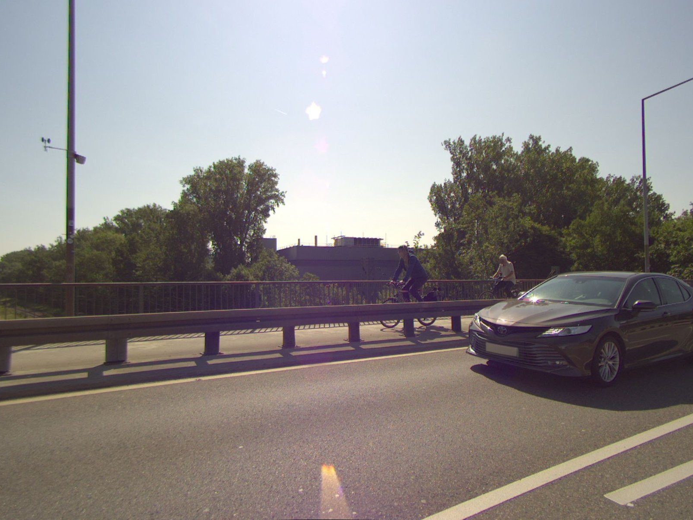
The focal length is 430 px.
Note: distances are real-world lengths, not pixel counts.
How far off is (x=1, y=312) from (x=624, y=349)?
9.86 meters

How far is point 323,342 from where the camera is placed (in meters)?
7.73

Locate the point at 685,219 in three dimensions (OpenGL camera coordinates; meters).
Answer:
(29.20, 3.32, -38.12)

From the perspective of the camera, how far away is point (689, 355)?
25.4ft

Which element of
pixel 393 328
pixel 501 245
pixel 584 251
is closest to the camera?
pixel 393 328

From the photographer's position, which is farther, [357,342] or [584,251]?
[584,251]

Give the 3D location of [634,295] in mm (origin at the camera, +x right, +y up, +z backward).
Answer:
(4872, -579, -7440)

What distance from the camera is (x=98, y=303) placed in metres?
7.96

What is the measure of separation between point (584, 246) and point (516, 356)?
48.5m

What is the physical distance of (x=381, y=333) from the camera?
892cm

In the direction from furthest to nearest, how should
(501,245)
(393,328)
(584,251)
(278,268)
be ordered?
(278,268)
(501,245)
(584,251)
(393,328)

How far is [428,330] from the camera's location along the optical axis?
9.40 meters

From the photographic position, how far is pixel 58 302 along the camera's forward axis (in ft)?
25.1

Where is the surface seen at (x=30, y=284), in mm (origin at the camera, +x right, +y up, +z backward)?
(-5522, -413, -7208)

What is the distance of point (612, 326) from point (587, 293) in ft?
8.56

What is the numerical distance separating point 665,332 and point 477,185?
75.8m

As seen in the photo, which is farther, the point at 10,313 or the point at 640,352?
the point at 10,313

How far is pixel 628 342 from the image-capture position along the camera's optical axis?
600 cm

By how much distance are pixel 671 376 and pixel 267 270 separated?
5410 cm

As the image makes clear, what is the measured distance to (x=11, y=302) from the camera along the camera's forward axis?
7297mm

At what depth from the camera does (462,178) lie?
77.4 m

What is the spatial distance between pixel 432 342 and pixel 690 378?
3716 mm

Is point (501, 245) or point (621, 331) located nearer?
point (621, 331)
